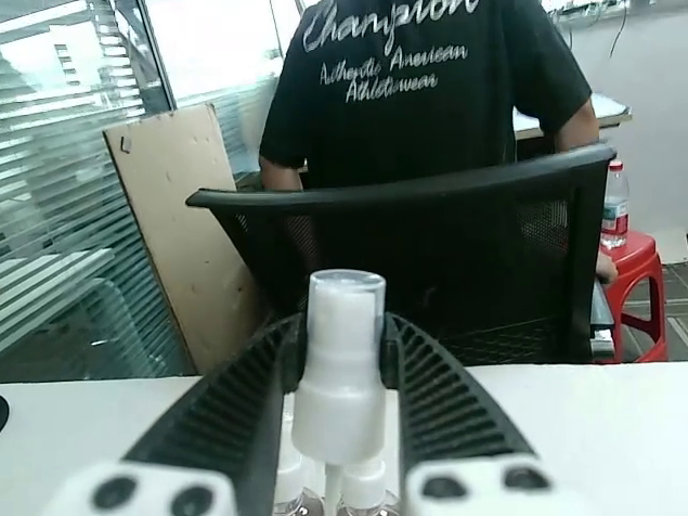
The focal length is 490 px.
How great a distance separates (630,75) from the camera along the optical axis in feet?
5.583

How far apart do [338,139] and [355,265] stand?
0.661ft

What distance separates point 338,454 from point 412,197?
0.358 m

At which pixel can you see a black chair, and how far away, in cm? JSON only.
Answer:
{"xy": [409, 247], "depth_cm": 54.8}

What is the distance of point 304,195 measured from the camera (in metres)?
0.518

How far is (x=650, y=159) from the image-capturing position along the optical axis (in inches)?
70.39

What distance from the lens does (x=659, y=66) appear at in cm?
167.1

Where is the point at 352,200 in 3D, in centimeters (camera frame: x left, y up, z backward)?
(-0.9, 5.8, -49.1)

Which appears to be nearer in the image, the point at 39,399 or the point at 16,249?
the point at 39,399

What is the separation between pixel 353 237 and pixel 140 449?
0.470 metres

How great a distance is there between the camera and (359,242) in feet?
1.808

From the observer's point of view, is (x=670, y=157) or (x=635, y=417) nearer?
(x=635, y=417)

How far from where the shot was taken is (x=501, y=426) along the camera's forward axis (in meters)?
0.088

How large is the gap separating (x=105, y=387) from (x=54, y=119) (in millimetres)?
493

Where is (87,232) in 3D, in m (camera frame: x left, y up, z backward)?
(0.446, 0.044, -0.860)

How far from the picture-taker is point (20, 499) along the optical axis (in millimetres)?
426

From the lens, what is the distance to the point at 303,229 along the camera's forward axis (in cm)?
55.8

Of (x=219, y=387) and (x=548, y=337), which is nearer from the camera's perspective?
(x=219, y=387)
